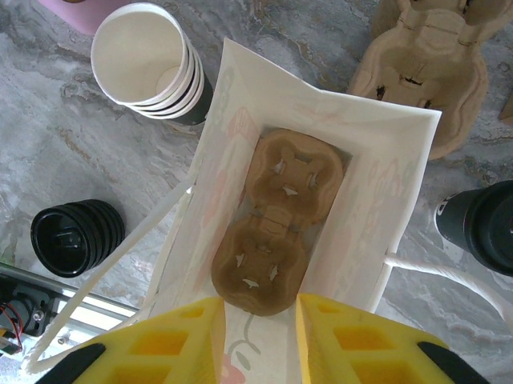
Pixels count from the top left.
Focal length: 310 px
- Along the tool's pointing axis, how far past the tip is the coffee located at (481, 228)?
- 0.170 metres
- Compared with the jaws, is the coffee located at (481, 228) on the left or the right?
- right
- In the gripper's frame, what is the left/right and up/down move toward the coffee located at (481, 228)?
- 0.202 metres right; 0.077 metres down
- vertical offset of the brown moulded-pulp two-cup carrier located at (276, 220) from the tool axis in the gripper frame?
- 0.121 metres down
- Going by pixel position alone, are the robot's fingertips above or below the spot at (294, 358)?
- above
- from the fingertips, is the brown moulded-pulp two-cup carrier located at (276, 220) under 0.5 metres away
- yes
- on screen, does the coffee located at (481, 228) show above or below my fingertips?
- above
